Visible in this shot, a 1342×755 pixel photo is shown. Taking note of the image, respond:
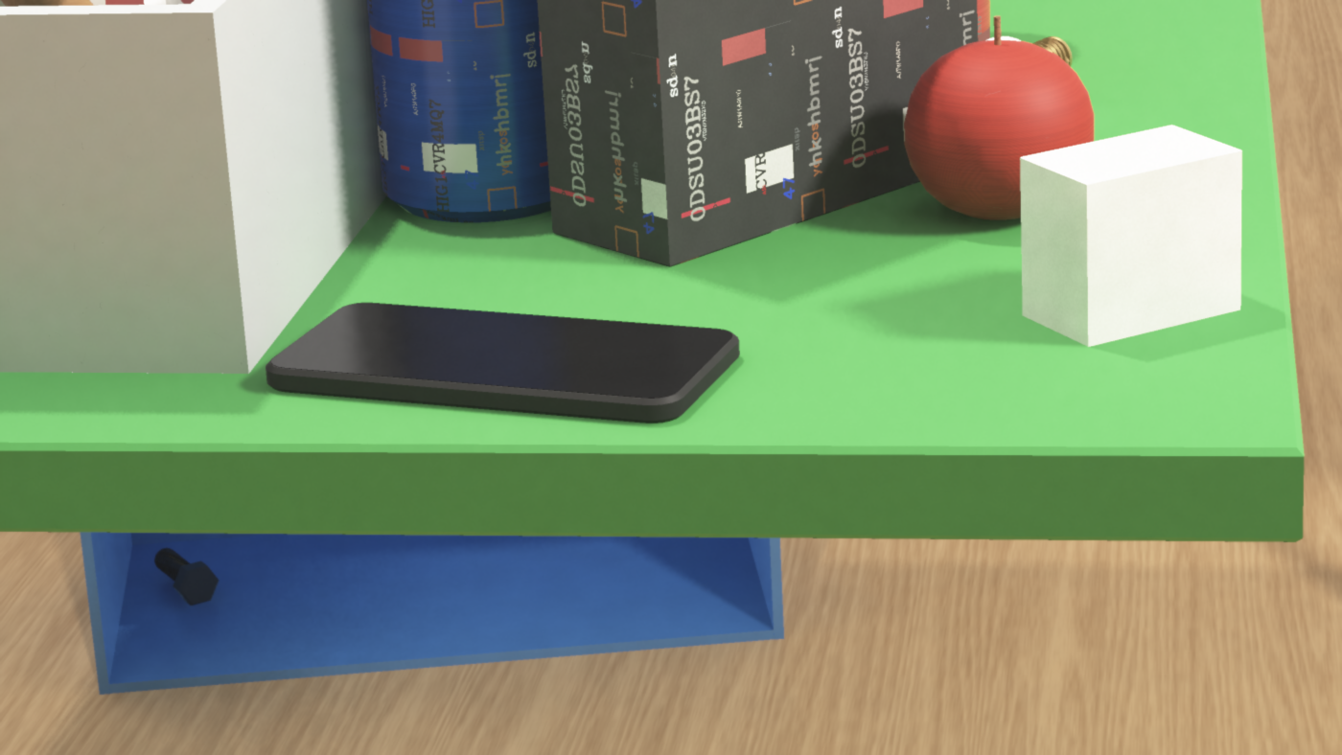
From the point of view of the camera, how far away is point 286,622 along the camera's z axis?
2713 mm

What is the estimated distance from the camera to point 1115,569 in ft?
9.017

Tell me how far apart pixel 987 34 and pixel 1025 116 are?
23.8 cm

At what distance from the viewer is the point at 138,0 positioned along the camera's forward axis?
48.95 inches

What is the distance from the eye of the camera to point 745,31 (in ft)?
3.841

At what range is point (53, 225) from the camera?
108.4 centimetres

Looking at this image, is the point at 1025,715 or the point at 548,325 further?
the point at 1025,715

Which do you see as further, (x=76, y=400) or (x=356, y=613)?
(x=356, y=613)

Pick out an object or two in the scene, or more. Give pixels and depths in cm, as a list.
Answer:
- block (1131, 234): 107.0 cm

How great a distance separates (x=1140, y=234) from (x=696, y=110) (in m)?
0.174

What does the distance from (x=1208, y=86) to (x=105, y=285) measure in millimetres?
487

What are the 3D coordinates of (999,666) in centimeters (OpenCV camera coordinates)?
(25.2, 22.2, 258.7)

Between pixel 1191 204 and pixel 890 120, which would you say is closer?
pixel 1191 204

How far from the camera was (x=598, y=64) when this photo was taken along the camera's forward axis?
3.837 feet

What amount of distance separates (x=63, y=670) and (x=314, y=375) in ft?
5.445

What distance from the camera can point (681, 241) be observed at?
3.845 ft

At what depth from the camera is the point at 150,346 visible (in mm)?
1093

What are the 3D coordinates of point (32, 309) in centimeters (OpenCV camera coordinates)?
(-20.7, -2.2, 109.5)
